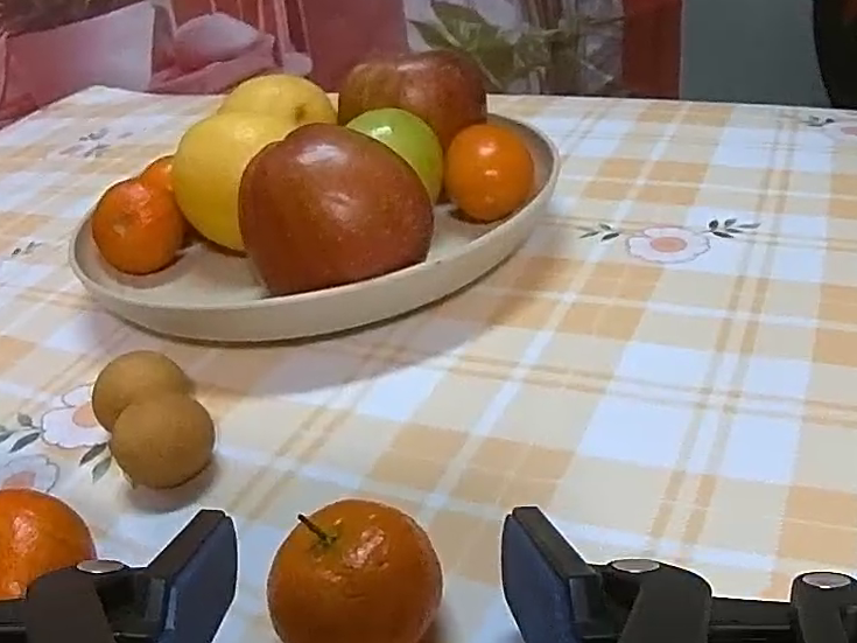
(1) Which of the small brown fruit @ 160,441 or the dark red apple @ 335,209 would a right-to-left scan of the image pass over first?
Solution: the dark red apple
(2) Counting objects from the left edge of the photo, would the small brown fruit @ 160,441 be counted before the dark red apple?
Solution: yes
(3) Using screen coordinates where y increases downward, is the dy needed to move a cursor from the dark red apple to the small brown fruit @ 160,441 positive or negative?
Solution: positive
